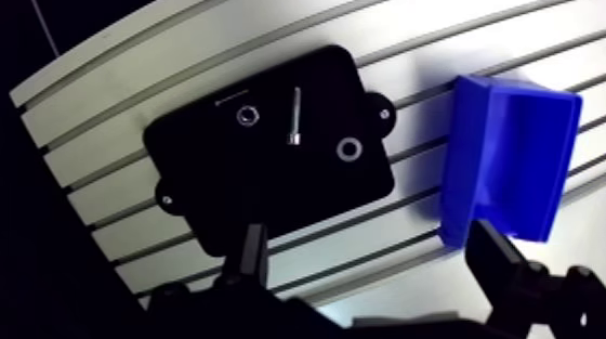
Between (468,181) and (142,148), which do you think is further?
(142,148)

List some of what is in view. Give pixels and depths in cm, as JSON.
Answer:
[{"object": "washer", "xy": [350, 147], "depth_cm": 38.0}, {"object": "nut", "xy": [244, 115], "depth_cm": 36.1}, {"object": "blue bin", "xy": [458, 168], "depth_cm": 36.8}, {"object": "black tray", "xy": [219, 184], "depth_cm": 38.4}]

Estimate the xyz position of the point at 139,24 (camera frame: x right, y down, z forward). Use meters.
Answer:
(-0.145, -0.131, 0.334)

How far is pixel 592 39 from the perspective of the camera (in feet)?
1.18

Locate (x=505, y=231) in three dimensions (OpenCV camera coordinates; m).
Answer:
(0.214, 0.063, 0.398)

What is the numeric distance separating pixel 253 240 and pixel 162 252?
313 millimetres

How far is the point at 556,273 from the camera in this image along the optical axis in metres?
0.46

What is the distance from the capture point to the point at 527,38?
0.35m

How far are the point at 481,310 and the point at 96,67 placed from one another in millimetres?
514

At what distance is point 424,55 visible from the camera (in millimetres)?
360

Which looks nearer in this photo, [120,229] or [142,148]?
[142,148]

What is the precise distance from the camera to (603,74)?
14.70 inches

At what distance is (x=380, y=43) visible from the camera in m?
0.35

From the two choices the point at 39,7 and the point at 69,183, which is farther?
the point at 39,7

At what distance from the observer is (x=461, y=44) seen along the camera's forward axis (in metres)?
0.36

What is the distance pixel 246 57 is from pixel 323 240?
0.20 metres

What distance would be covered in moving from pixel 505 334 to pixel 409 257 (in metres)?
0.37

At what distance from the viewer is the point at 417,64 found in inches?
14.28
